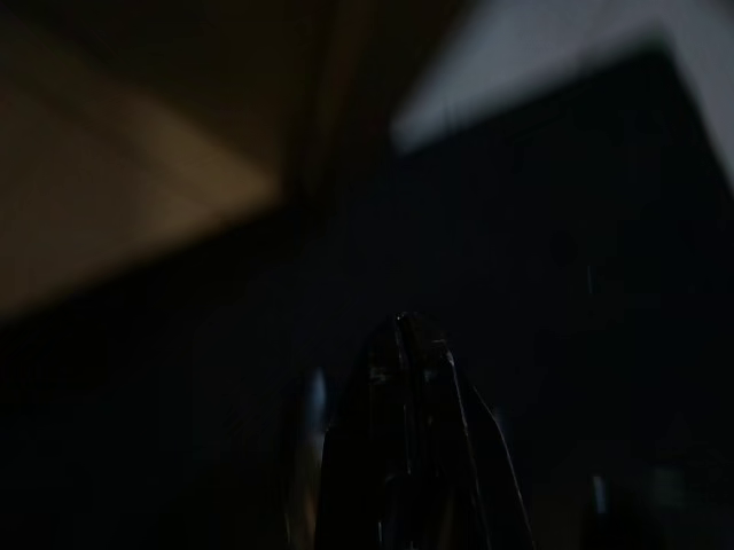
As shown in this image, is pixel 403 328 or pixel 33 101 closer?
pixel 403 328

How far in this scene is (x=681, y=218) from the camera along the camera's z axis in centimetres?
82.2

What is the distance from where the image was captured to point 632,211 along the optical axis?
2.642 feet

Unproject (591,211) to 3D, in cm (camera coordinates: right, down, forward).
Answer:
(37.1, -11.6, 79.1)

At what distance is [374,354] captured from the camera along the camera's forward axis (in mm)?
93

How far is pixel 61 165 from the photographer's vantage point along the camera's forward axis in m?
0.773

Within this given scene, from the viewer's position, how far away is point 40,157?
2.524 ft

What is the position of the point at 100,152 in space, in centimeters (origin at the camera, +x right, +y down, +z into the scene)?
(-46.6, -21.5, 77.8)

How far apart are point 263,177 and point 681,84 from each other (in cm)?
80.1

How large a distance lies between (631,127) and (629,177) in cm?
9.8

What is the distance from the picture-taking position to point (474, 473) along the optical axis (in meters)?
0.069

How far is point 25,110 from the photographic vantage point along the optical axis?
2.510 ft

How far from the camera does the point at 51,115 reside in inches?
30.54

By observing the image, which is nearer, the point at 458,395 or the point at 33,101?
the point at 458,395

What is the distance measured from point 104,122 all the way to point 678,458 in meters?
1.084

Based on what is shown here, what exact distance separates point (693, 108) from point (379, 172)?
2.064 feet

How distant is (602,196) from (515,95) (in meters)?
0.231

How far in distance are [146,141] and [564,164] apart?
2.354 ft

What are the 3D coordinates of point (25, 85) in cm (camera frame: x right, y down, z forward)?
(-58.1, -32.4, 75.9)

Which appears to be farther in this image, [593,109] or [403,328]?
[593,109]

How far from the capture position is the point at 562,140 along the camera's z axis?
2.646ft
